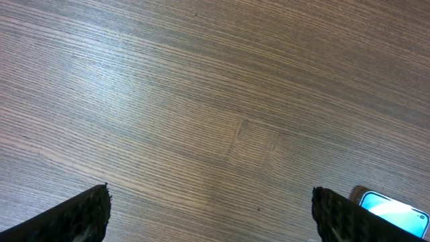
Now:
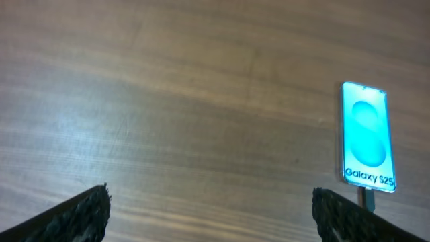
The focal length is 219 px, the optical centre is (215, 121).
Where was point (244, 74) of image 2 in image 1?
[213, 160]
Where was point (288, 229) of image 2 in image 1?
out of view
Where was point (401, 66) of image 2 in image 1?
out of view
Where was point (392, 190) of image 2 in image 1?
out of view
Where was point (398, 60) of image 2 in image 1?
out of view
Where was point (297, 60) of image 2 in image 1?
[306, 139]
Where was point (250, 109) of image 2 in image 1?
[210, 215]
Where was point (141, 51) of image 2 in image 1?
[68, 109]
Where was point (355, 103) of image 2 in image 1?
hidden
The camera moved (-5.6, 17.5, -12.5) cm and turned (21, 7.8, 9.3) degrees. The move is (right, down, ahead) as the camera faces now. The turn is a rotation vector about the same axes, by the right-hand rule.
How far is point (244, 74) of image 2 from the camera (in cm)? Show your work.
Same point in image 1: (213, 160)
Lens distortion: small
Without the rotation = (213, 160) rotated by (-21, -7.8, -9.3) degrees = (195, 256)
Shift in y = 256 - 74 = 182 px
Pixels from centre = 256 - 121 = 135 px
Depth = (focal length * move down - pixels from centre * move ahead) / shift = (219 * 17.5 - 135 * (-12.5)) / 182 = (3832.5 - (-1687.5)) / 182 = 5520 / 182 = 30.3 cm
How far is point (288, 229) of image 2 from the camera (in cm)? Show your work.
Same point in image 1: out of view, so can't triangulate
Depth ≈ 24.1 cm
